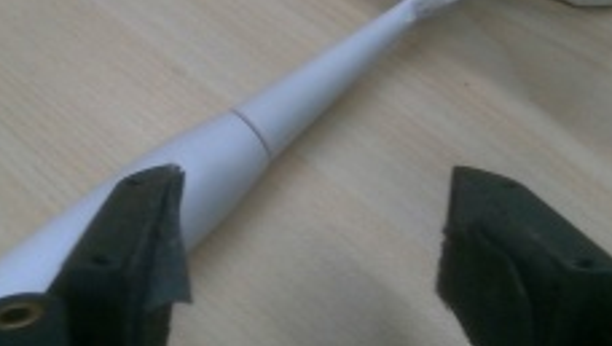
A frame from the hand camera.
Seen from the camera, point column 36, row 116 lies at a depth of 15.4 centimetres.
The straight-line distance between point column 44, row 28 and point column 148, row 269 is 12.1 centimetres.
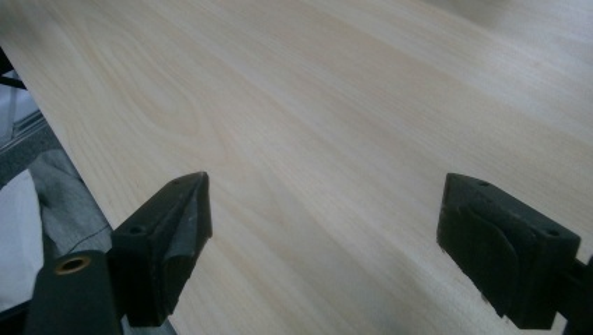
Seen from the camera, point column 459, row 55 lies at a depth of 18.5 centimetres.
The straight-line distance between point column 181, row 101 and point column 434, row 155 is 15.1 centimetres.
